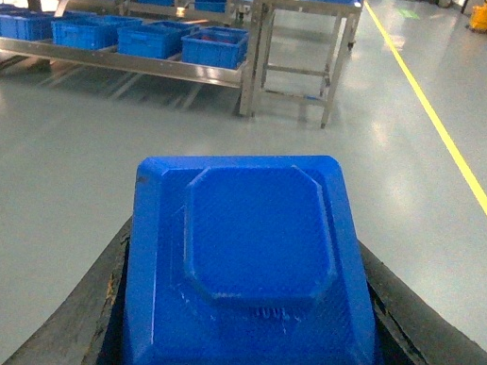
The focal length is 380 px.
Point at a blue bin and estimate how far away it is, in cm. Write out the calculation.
Position in the image: (245, 270)
Endpoints: (128, 260), (361, 260)
Apparent size = 361 - 128 = 233 px
Actual size ≈ 4.3 cm
Depth = focal length · actual size / apparent size = 380 · 4.3 / 233 = 7.0 cm
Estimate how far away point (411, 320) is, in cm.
6.5
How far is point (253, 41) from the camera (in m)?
2.149
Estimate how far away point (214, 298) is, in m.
0.064
